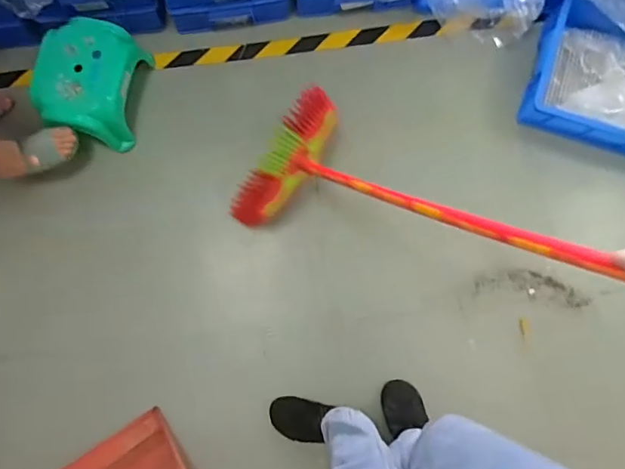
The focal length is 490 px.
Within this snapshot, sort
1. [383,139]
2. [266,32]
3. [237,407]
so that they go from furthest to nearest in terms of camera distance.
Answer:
1. [383,139]
2. [266,32]
3. [237,407]

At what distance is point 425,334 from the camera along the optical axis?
1.19m

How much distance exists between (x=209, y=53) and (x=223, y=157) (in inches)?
12.51

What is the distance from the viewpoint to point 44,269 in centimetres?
130.1

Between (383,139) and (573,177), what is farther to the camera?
(383,139)

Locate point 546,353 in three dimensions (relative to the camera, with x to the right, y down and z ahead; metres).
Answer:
(0.530, 0.270, 1.173)

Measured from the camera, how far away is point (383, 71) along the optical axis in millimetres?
1325

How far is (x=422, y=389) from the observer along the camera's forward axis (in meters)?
1.16

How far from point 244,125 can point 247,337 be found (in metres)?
0.63

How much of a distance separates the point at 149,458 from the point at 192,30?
104.0 cm

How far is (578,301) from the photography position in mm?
1179

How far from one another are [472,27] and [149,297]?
3.955 feet

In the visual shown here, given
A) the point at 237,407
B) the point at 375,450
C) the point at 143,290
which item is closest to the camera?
the point at 375,450

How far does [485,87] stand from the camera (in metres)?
1.29

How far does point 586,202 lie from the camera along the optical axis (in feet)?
4.12

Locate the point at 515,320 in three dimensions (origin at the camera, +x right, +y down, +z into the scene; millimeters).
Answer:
(470, 201, 1191)

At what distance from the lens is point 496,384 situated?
1164 millimetres

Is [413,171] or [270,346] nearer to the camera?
[270,346]

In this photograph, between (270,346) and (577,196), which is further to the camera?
(577,196)

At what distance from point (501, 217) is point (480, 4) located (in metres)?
0.54

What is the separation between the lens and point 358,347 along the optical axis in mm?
1169

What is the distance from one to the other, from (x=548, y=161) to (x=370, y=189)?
684 mm

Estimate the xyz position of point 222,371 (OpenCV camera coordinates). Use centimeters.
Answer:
(-21.4, 32.1, 113.6)
